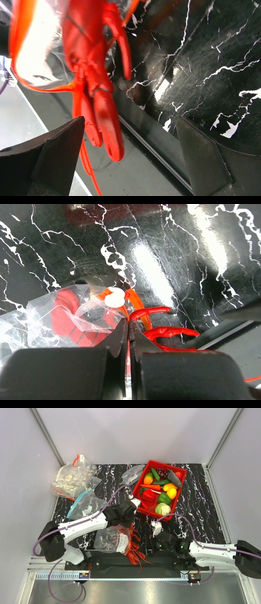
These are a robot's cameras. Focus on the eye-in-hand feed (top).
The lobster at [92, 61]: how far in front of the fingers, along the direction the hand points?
1.6 in

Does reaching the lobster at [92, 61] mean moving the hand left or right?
Left

